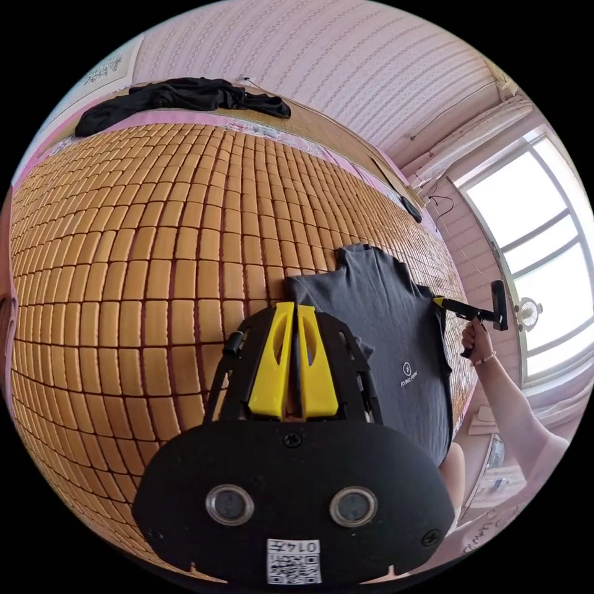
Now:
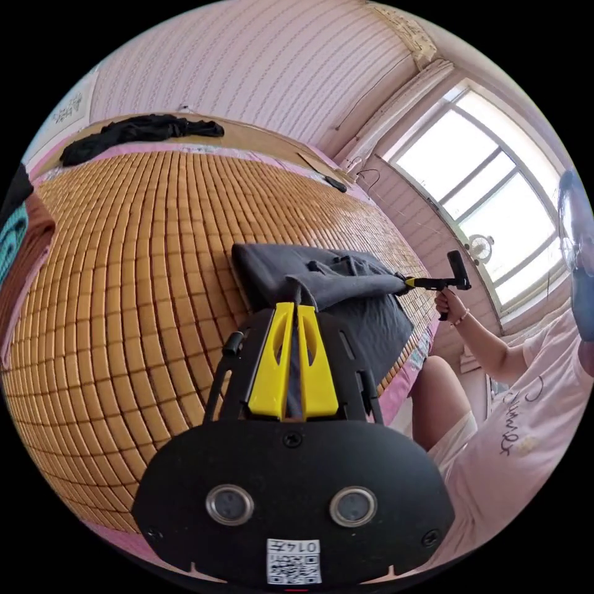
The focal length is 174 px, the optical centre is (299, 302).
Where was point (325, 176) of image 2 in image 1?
[400, 196]
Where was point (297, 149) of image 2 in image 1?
[370, 153]
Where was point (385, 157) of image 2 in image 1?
[457, 183]
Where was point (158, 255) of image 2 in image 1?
[158, 394]
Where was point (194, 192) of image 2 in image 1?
[233, 215]
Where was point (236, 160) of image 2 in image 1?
[306, 156]
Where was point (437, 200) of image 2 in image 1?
[500, 246]
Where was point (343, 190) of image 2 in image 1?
[419, 220]
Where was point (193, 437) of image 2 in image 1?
on the gripper
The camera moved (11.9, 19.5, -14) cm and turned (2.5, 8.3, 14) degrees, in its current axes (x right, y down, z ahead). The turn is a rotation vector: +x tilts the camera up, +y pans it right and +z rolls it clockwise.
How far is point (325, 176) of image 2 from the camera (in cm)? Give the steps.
In image 1: (400, 196)
Lens distortion: too large to triangulate
Estimated depth ≈ 99.8 cm
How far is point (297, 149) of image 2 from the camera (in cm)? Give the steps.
In image 1: (370, 153)
Lens distortion: too large to triangulate
Estimated depth ≈ 115.4 cm
